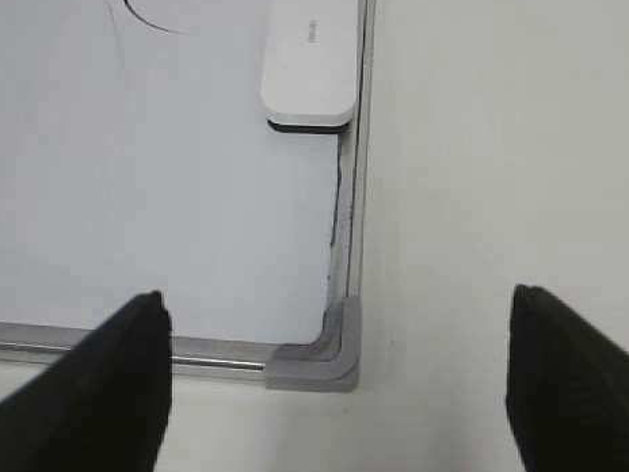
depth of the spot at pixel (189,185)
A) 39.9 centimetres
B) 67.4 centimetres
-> A
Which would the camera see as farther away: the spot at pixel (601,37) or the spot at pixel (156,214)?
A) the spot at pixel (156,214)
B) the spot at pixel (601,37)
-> B
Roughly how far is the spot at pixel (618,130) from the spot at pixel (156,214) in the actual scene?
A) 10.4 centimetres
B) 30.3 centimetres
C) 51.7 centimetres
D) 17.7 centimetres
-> B
